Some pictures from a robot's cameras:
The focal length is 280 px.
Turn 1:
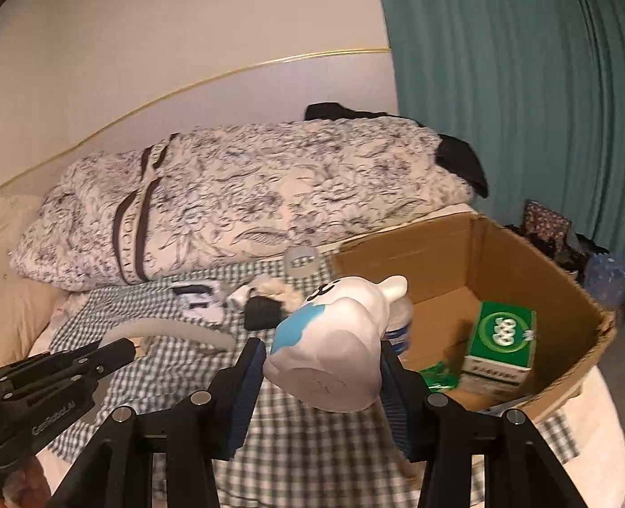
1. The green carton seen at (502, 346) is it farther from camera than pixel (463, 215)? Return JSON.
{"result": false}
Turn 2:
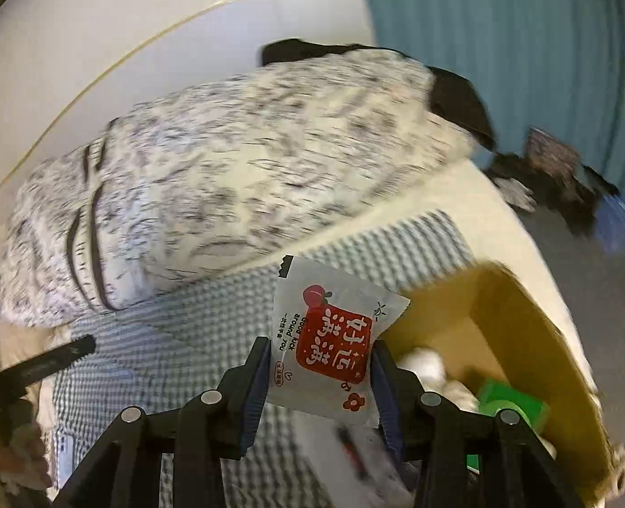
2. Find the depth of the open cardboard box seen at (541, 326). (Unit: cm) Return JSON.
{"result_cm": 17.9}
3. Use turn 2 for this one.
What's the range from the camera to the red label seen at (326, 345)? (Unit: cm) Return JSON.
{"result_cm": 11.1}
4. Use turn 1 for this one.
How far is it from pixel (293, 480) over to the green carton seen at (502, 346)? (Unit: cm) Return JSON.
{"result_cm": 27.5}
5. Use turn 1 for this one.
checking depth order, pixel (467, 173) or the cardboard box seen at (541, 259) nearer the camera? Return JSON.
{"result": "cardboard box seen at (541, 259)"}
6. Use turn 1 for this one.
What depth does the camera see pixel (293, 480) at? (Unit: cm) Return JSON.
{"result_cm": 23.5}
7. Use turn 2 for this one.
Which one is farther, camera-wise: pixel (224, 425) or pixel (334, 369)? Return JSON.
{"result": "pixel (334, 369)"}
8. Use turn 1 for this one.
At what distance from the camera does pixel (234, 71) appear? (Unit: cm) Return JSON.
{"result_cm": 110.8}
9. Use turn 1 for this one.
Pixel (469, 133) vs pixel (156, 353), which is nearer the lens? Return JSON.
{"result": "pixel (156, 353)"}
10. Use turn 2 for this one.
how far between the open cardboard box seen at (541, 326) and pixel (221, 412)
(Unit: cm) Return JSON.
{"result_cm": 25.5}
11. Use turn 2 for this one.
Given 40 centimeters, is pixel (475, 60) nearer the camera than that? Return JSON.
{"result": false}
